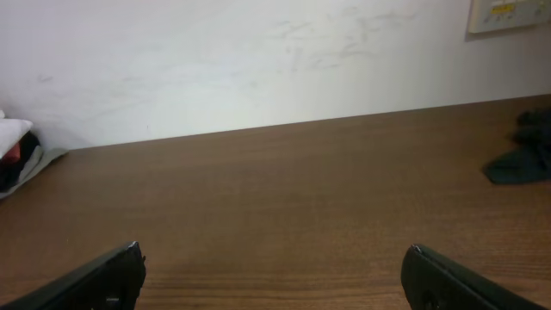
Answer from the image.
Operator: Taking 20 centimetres as the threshold, is pixel (536, 127) beyond it from the camera? (Y/N)
Robot: Y
Operator: Depth to pixel (33, 89), please. Answer in centimetres. Round it.
Robot: 61 centimetres
Operator: Does pixel (348, 86) lie farther from the camera than pixel (426, 184)? (Y/N)
Robot: Y
Operator: Work out which of pixel (58, 151) and pixel (479, 286) is closer to the camera.
Robot: Pixel (479, 286)
Operator: In three-dimensional space, how far apart are pixel (285, 184) and pixel (536, 127) (centimetres)? Round it.
Robot: 39 centimetres
Operator: Tell me the distance from the camera to pixel (285, 184). Answer in centimetres. Round it.
Robot: 43 centimetres
